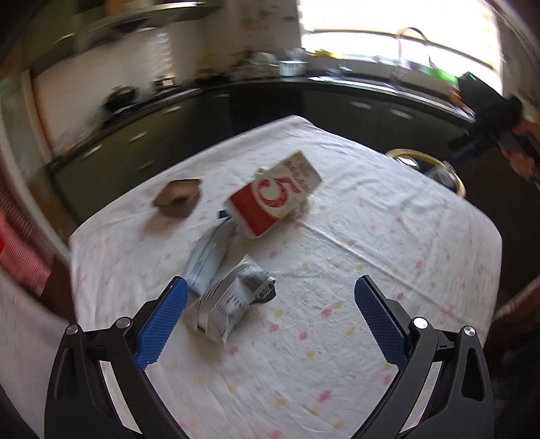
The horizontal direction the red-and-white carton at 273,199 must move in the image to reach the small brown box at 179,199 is left.
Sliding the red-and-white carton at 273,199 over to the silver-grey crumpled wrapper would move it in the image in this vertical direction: down.
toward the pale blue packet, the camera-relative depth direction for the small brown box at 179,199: closer
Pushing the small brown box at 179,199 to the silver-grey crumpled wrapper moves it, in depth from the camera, closer
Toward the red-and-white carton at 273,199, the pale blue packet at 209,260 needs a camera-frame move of 6 centimetres to the right, 6 centimetres up and 2 centimetres forward.
